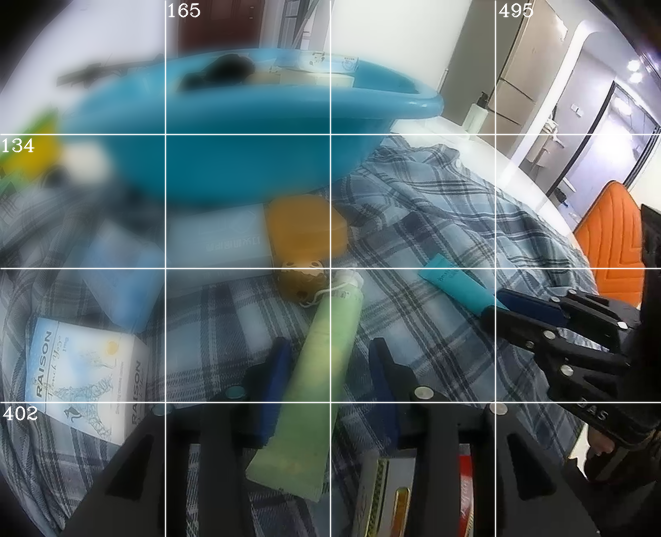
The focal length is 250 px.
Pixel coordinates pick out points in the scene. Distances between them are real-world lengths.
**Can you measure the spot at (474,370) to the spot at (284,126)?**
17.7 cm

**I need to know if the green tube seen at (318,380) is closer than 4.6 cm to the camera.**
no

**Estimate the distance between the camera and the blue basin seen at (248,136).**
10.1 cm

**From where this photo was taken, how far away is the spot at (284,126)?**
10.1 cm

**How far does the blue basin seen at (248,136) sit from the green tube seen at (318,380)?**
11.5 cm

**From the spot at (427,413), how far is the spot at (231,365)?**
9.5 cm

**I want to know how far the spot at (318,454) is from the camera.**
8.3 cm

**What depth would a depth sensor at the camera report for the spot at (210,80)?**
19.3 cm

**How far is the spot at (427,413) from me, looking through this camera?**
6.6 cm

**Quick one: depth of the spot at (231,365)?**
11.7 cm

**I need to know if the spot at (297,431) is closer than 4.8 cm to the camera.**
no

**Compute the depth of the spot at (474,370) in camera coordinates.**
13.7 cm

